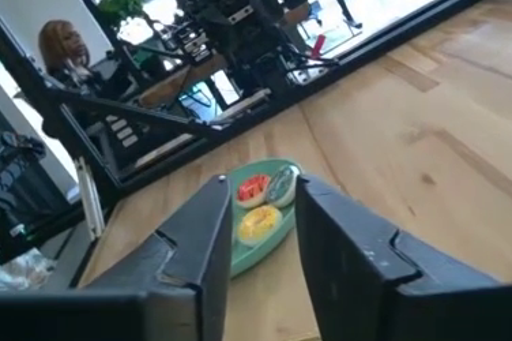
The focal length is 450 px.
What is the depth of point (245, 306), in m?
0.380
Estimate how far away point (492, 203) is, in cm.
33.1
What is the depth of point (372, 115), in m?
0.563
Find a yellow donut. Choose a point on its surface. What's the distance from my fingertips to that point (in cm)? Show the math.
Where the fingertips would meet: pixel (271, 201), depth ≈ 10.9 cm
Yellow donut: pixel (263, 218), depth ≈ 45.1 cm
Ahead = object depth - fingertip depth = 45.1 - 10.9 = 34.2 cm
Right of the fingertips ≈ 2.5 cm
Down from the fingertips ≈ 7.6 cm
Straight-line distance = √(ahead² + right² + down²) = √(34.2² + 2.5² + 7.6²) = 35.1 cm
